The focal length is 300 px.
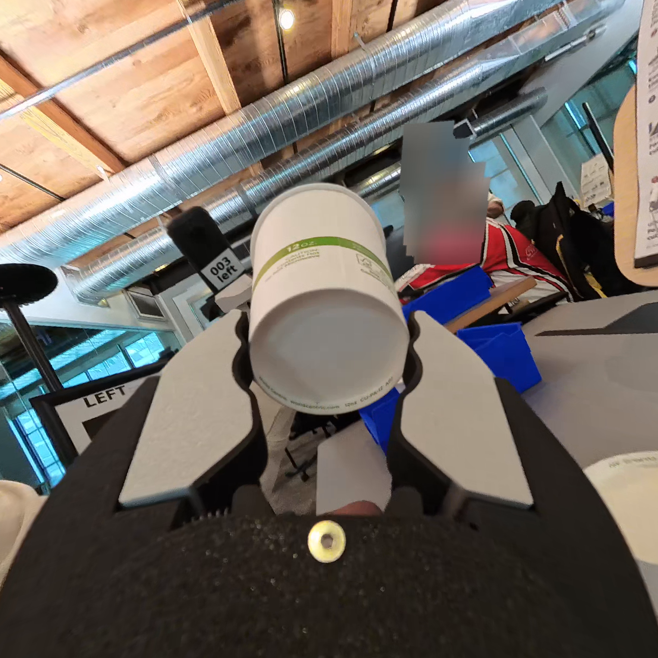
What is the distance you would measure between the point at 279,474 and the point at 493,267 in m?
2.783

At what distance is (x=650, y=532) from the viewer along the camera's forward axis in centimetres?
11.0

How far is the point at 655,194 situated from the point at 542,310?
97.9 cm

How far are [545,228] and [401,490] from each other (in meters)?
1.650

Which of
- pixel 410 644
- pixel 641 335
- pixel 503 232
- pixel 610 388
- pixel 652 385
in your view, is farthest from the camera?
pixel 503 232

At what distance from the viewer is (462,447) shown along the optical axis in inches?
2.69

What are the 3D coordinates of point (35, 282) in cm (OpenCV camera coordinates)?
(-137.2, -22.1, 142.7)

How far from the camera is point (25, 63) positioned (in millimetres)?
1965

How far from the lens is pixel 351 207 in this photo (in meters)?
0.155

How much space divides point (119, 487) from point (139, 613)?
0.084 feet

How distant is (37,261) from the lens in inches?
107.33

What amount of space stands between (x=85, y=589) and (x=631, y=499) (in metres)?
0.187

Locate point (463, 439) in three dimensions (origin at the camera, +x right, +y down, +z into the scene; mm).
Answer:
(32, 26, 70)

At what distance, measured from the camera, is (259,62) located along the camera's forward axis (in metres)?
2.757

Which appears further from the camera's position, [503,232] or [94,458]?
[503,232]

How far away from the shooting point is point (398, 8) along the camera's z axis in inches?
116.88

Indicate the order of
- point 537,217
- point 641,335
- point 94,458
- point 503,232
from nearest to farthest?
point 94,458
point 641,335
point 503,232
point 537,217

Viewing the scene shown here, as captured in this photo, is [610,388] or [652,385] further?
[610,388]

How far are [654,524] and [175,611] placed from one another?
166 mm

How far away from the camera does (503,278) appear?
1083mm

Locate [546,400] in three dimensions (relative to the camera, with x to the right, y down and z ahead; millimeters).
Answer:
(312, 102, 426)

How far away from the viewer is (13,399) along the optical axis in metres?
3.376

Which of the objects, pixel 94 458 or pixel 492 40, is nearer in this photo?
pixel 94 458
